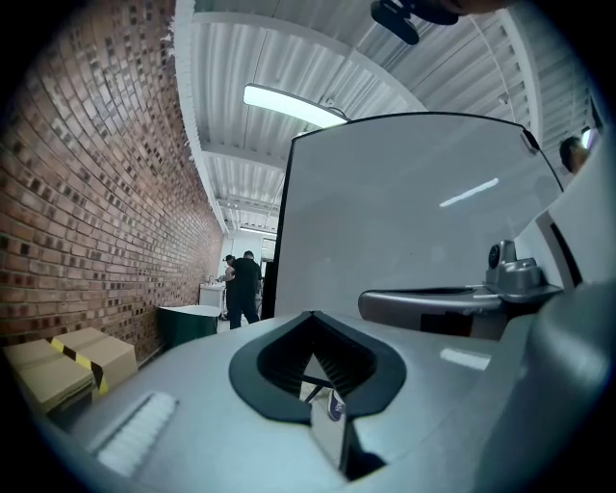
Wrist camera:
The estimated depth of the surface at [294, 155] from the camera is 56 cm.
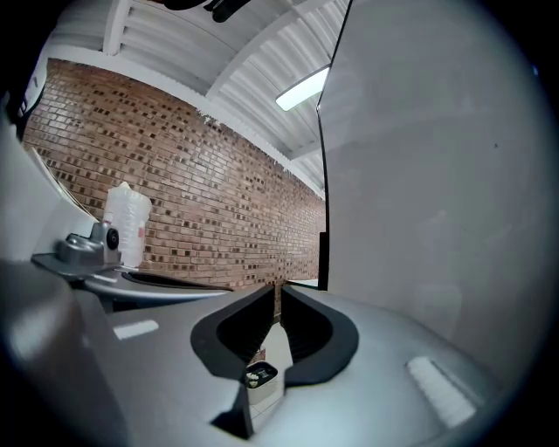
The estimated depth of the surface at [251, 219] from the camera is 153 cm.
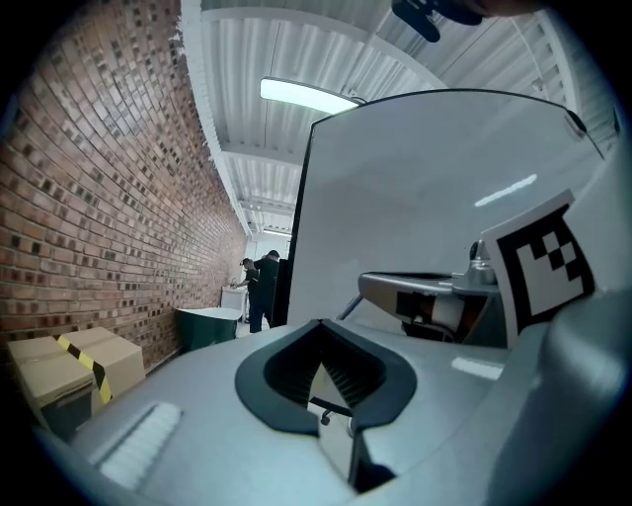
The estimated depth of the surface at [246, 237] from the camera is 413 cm.
